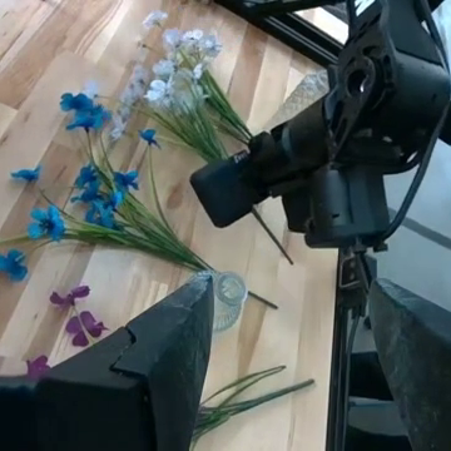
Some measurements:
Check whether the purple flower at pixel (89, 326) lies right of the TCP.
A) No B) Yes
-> A) No
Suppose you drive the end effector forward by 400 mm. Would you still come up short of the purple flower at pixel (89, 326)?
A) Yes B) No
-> B) No
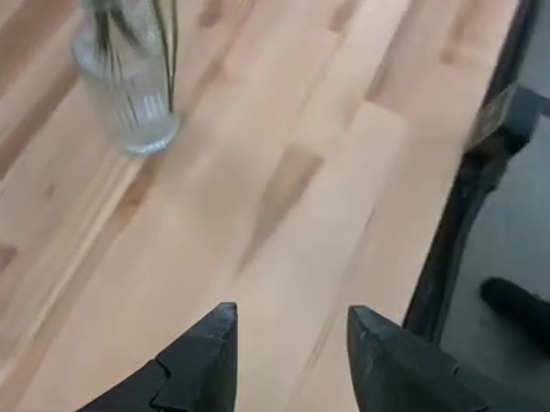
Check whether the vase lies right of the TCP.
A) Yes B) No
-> B) No
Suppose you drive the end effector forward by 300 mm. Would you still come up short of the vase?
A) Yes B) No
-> B) No
